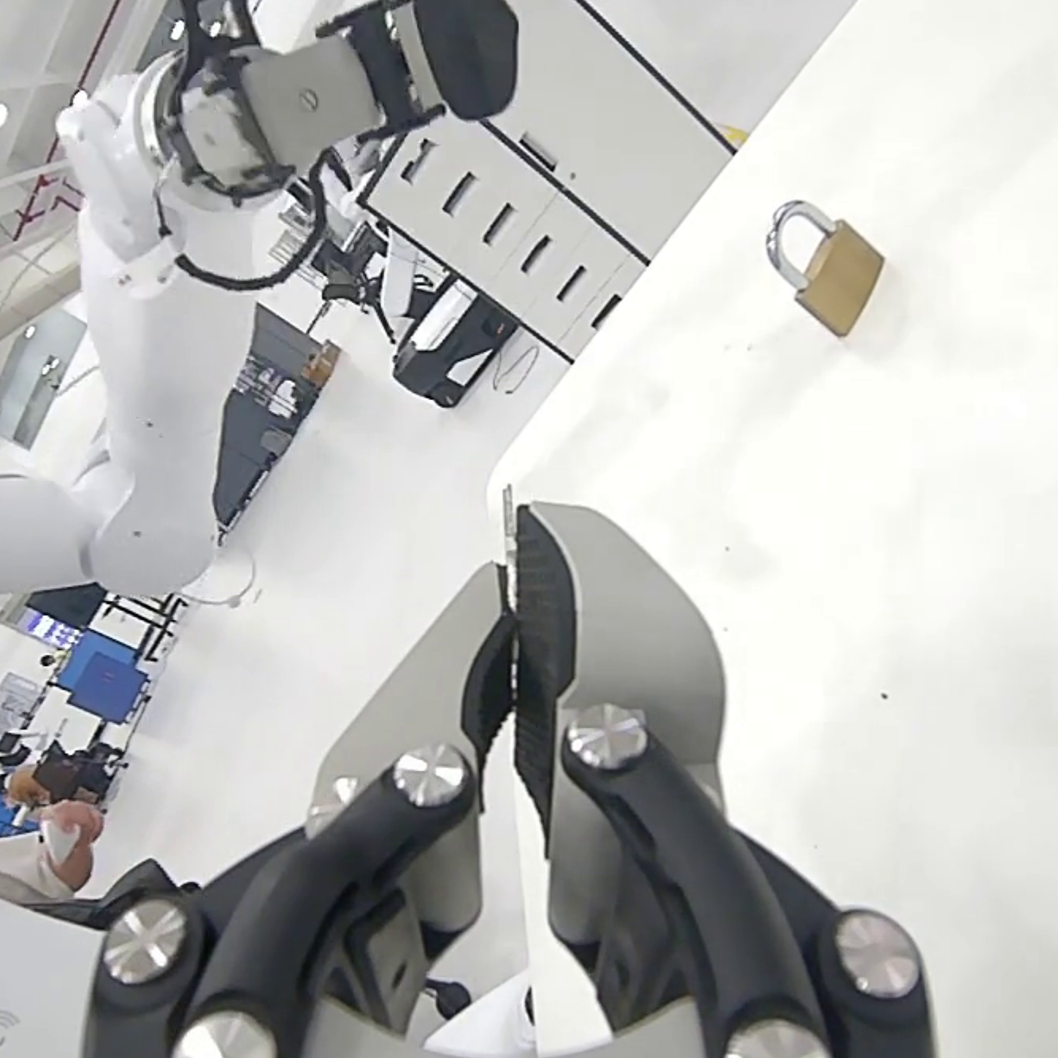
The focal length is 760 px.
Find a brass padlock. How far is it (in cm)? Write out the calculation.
Pixel: (844, 265)
Edges: (796, 292), (851, 226)
Size in the image = √((851 − 796)² + (292 − 226)²) = 86 px
Actual size ≈ 4.2 cm
Depth = focal length × actual size / size in the image = 760 × 4.2 / 86 = 37.1 cm
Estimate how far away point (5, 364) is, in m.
5.166
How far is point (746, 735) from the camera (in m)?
0.294
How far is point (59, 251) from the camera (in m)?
5.384
